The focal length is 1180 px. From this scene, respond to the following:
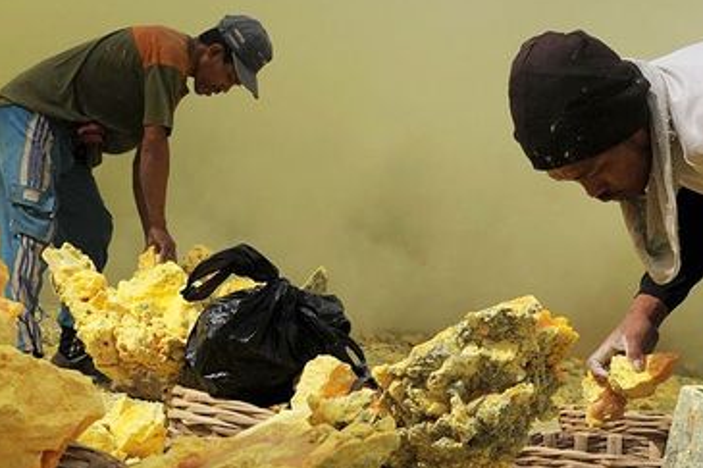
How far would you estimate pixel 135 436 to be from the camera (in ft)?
8.90

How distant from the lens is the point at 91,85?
208 inches

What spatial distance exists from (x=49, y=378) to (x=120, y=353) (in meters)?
1.92

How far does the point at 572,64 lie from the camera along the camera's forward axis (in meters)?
2.52

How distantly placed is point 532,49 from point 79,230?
10.8 feet

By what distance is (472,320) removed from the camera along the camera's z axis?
102 inches

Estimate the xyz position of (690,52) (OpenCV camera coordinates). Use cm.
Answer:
(80, -43, 274)

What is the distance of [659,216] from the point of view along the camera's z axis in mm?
2745

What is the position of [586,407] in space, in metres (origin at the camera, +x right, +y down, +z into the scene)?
(0.73, 0.54, 3.60)

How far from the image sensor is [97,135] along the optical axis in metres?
5.36

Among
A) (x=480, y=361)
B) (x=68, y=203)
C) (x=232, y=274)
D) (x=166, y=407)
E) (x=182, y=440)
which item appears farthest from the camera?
(x=68, y=203)

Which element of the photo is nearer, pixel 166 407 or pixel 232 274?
pixel 166 407

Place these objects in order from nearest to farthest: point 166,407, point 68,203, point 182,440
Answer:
point 182,440, point 166,407, point 68,203

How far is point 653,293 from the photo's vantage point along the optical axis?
3.22 meters

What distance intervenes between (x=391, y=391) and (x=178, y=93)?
117 inches

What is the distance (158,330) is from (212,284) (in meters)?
0.25

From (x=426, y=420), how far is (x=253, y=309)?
75 cm

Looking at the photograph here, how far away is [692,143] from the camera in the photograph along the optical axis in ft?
8.19

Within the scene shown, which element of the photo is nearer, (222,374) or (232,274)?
(222,374)

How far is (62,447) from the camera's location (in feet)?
6.10

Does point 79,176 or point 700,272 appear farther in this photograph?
point 79,176

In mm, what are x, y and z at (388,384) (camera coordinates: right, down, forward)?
(82, 338, 2644)

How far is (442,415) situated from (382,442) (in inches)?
35.0
